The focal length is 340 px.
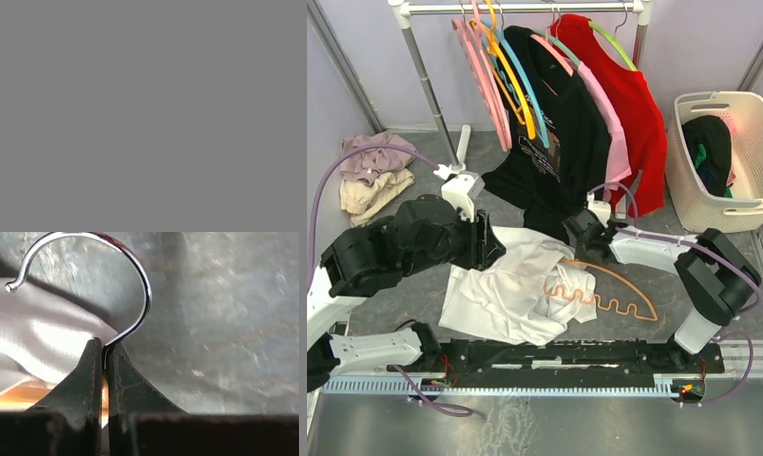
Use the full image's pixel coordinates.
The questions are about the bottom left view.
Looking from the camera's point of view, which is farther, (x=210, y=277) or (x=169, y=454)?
(x=210, y=277)

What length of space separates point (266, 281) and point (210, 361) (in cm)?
4.5

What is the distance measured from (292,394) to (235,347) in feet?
0.121

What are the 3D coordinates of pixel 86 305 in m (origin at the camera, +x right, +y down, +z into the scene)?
(-0.030, -0.018, 0.156)

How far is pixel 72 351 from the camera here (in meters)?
0.150

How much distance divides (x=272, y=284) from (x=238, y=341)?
0.097 ft

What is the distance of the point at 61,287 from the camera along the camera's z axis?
153mm

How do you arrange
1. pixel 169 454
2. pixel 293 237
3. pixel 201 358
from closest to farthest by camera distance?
pixel 169 454, pixel 293 237, pixel 201 358

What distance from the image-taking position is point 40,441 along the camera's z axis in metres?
0.033

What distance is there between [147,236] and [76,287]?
0.132 feet

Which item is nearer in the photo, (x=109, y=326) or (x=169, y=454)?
(x=169, y=454)

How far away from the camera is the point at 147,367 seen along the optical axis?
16.9cm

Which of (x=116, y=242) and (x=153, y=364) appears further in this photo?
(x=153, y=364)

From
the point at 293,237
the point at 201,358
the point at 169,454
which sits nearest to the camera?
the point at 169,454

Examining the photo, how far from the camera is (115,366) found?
0.110 meters

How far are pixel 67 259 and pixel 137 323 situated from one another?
0.142ft

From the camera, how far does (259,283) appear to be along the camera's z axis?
15.0 centimetres

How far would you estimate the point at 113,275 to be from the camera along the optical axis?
0.150 m

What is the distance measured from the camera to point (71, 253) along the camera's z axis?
147 mm

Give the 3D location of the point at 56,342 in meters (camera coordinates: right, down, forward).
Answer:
(-0.042, -0.001, 0.148)

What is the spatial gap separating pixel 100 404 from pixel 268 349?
0.105m

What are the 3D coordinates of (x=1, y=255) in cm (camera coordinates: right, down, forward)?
(-6.9, -4.1, 14.7)

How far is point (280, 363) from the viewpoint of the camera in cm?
16.5
